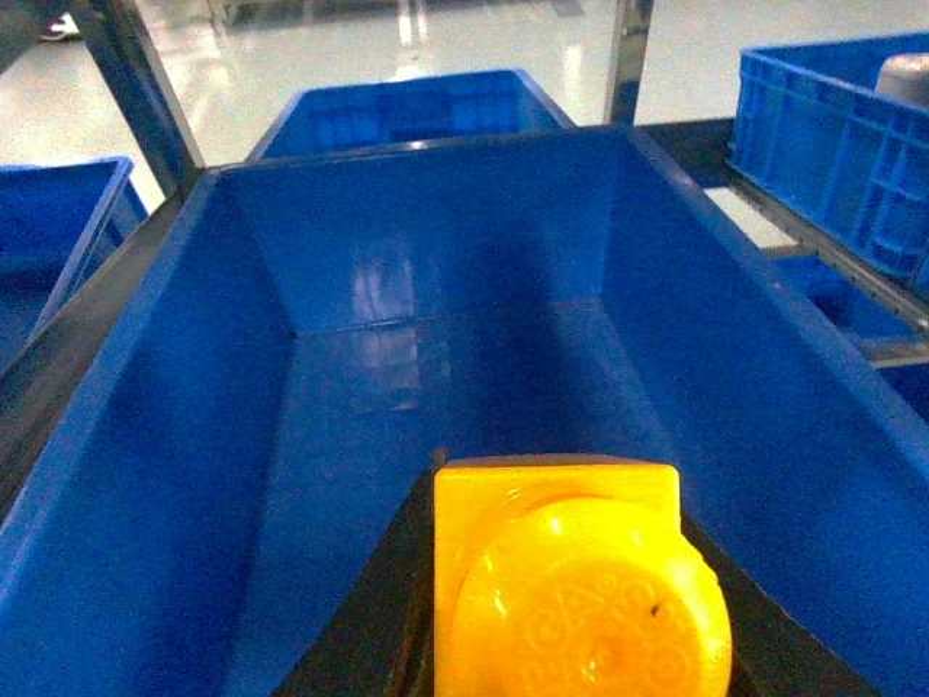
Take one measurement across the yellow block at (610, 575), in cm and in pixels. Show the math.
Actual span ≈ 3.0 cm
Opposite edges: (434, 575), (714, 575)
Span in pixels = 714 - 434 = 280 px
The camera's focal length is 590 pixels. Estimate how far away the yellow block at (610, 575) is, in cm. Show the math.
Distance = focal length · actual span / span in pixels = 590 · 3.0 / 280 = 6.3 cm
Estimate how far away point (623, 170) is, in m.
0.495
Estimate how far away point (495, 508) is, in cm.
7.1
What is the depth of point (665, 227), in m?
0.425
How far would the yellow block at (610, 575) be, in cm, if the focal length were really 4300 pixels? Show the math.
Distance = focal length · actual span / span in pixels = 4300 · 3.0 / 280 = 46.1 cm
